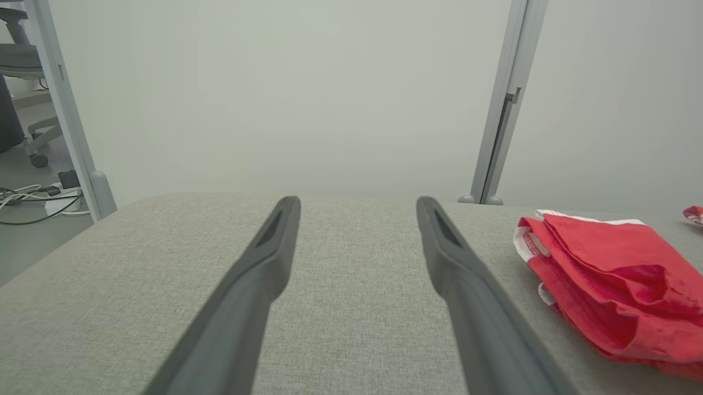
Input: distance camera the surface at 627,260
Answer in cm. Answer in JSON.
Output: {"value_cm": 23.9}
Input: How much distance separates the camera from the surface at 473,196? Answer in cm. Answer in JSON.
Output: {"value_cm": 75.9}
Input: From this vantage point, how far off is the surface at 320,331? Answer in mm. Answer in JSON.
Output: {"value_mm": 246}
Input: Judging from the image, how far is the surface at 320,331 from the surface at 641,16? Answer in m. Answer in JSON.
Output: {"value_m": 0.811}
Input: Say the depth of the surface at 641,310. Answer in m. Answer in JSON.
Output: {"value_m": 0.180}
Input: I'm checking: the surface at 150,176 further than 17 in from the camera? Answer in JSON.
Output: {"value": true}
